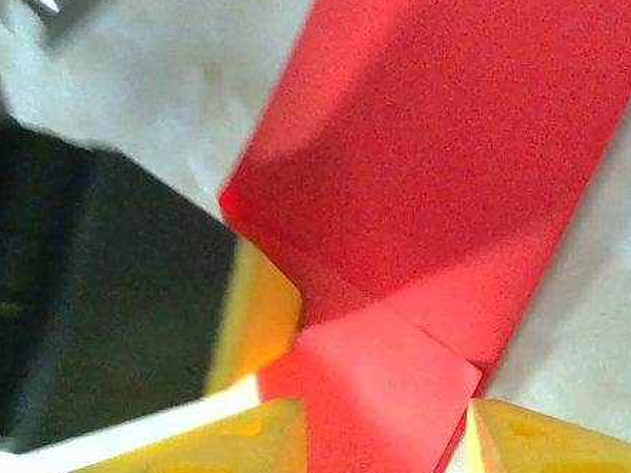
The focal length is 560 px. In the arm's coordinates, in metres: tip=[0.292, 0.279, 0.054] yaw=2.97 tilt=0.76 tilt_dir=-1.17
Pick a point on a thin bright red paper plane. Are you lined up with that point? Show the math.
Thin bright red paper plane: at (467, 65)
Going straight down, the gripper lands at: (474, 392)
Error right in the image ≈ 0.001 m
Error up in the image ≈ 0.081 m
Image right, in the arm's axes = (cos(yaw), sin(yaw)) = (cos(2.97), sin(2.97)) = (-0.985, 0.171)
Image up, in the arm's axes = (-sin(yaw), cos(yaw)) = (-0.171, -0.985)
Move = error right × image right + error up × image up = 0.001 × (-0.985, 0.171) + 0.081 × (-0.171, -0.985) = (-0.015, -0.080) m
Target = tip + move = (0.292, 0.279) + (-0.015, -0.080) = (0.277, 0.199) m
Distance to move = √((-0.015)² + (-0.080)²) = 0.081 m
Lined up (within 0.02 m)? 0.081 ≥ 0.02, so no
